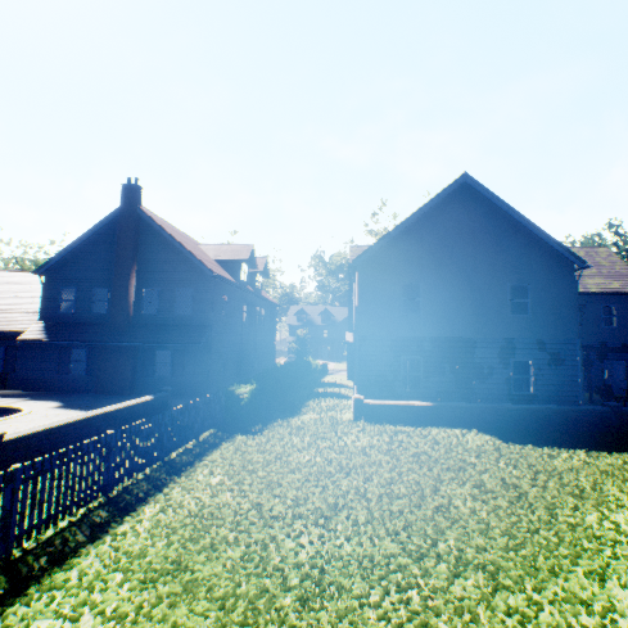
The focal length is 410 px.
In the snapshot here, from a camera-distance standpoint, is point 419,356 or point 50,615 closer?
point 50,615

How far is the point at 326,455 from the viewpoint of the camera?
11963mm

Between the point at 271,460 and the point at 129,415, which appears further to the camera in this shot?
the point at 129,415

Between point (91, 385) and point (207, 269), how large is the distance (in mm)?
9370

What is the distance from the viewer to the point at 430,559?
6.37 metres

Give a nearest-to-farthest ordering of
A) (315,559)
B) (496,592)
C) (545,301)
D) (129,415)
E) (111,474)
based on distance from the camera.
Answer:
(496,592)
(315,559)
(111,474)
(129,415)
(545,301)

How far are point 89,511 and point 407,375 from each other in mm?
14411

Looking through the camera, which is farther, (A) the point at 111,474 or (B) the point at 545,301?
(B) the point at 545,301

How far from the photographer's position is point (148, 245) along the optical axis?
2455 centimetres

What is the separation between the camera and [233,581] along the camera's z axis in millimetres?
5764

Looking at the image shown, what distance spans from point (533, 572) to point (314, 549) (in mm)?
3226

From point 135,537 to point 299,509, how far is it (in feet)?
9.37

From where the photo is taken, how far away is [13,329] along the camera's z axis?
975 inches

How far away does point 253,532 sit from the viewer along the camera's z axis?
729cm

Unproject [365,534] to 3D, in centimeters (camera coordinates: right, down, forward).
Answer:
(86, 361, 700)

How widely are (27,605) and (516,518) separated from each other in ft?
25.2

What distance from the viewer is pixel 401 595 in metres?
5.46

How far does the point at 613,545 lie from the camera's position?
22.3 ft

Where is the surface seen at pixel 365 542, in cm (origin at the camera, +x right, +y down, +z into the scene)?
(85, 367, 689)

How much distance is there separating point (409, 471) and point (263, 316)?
28.4m

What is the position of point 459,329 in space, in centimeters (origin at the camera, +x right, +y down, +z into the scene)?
(683, 68, 1912)

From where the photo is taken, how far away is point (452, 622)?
5.01 metres

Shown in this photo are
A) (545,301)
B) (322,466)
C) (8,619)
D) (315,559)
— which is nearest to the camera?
(8,619)
